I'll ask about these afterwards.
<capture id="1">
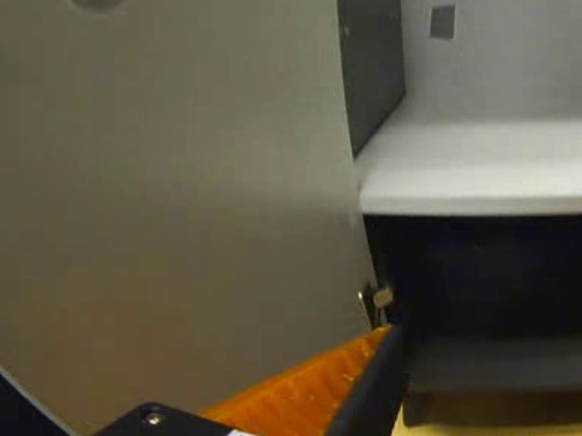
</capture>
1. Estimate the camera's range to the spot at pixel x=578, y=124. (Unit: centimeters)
The camera is separated from the spot at pixel x=578, y=124 by 38.5 cm.
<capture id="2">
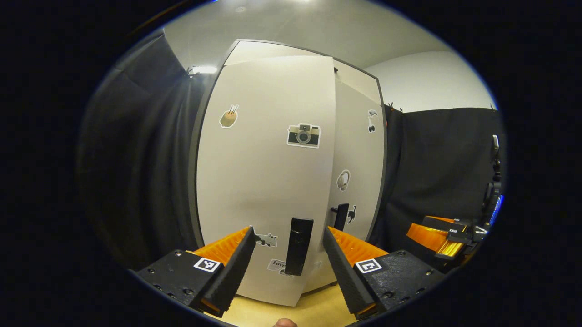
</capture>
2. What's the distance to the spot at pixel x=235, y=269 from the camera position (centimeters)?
The camera sees the spot at pixel x=235, y=269 at a depth of 7.2 cm.
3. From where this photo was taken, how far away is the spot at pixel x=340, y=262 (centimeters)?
The spot at pixel x=340, y=262 lies at roughly 7.9 cm from the camera.
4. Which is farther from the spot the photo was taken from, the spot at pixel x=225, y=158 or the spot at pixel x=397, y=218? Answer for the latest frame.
Comparing the spot at pixel x=397, y=218 and the spot at pixel x=225, y=158, the more distant object is the spot at pixel x=397, y=218.
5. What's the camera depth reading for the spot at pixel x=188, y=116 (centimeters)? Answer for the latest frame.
From where the picture was taken, the spot at pixel x=188, y=116 is about 47.7 cm away.
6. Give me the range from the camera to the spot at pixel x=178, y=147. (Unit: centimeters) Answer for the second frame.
Looking through the camera, the spot at pixel x=178, y=147 is about 47.6 cm away.
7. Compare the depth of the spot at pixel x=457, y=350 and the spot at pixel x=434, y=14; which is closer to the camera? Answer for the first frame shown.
Of the spot at pixel x=457, y=350 and the spot at pixel x=434, y=14, the camera is closer to the spot at pixel x=457, y=350.
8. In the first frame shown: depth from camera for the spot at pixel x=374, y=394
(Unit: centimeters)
Along the camera's viewing axis, the spot at pixel x=374, y=394 is 13.3 cm out.
